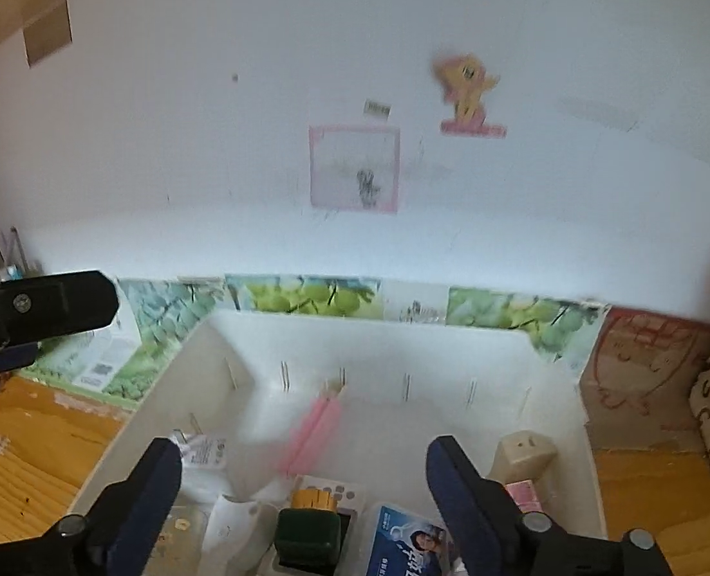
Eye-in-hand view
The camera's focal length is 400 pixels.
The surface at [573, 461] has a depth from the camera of 0.216 meters.
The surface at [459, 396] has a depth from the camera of 0.347 meters.
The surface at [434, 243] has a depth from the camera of 0.329 meters.
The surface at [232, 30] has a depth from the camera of 0.262 meters.
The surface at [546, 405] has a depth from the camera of 0.289 meters.
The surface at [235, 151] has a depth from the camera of 0.318 meters.
